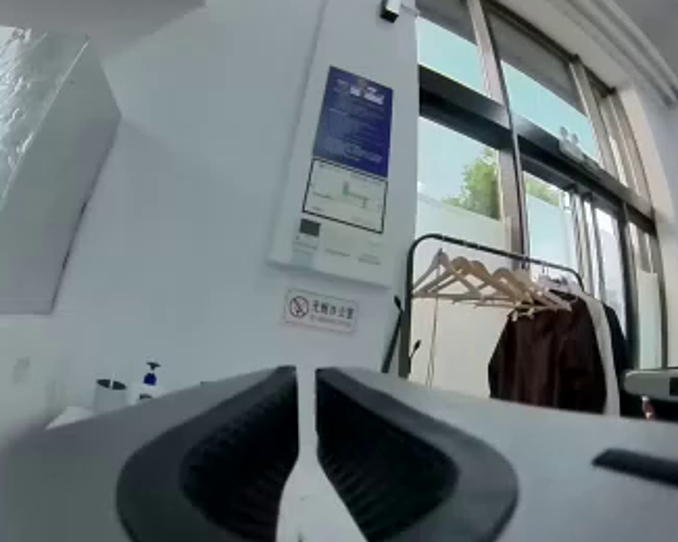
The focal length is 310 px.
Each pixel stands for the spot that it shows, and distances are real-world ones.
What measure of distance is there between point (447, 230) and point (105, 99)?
167.2 centimetres

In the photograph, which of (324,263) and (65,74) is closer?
(65,74)

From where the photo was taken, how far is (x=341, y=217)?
106.0cm

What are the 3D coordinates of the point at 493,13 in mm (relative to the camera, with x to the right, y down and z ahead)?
(1875, -2851, 2733)

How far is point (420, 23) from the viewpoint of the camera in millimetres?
2165

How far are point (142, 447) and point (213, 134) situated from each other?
1.103 m

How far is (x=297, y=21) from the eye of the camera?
1.157m

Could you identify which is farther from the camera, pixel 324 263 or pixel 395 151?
pixel 395 151

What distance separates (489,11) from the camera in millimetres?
2654

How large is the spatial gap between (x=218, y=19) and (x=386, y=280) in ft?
4.208

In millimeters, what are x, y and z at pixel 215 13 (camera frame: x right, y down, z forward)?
(-515, -1101, 1012)

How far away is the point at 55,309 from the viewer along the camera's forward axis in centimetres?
71.3

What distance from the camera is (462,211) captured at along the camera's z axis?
1793 millimetres

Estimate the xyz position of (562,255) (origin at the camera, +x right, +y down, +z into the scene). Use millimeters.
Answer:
(1666, -68, 2140)

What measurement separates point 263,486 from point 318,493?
78.5 cm

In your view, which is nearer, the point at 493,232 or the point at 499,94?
the point at 493,232

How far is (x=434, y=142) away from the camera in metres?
1.885

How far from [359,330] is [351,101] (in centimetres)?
89.1

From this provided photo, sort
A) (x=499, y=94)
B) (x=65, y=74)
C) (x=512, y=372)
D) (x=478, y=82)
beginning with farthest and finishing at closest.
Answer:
(x=478, y=82) → (x=499, y=94) → (x=512, y=372) → (x=65, y=74)

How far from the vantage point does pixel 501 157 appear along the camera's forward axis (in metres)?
2.039

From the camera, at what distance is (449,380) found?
1472 mm

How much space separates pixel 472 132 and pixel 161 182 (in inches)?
78.34

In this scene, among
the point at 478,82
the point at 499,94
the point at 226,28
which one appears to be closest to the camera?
the point at 226,28
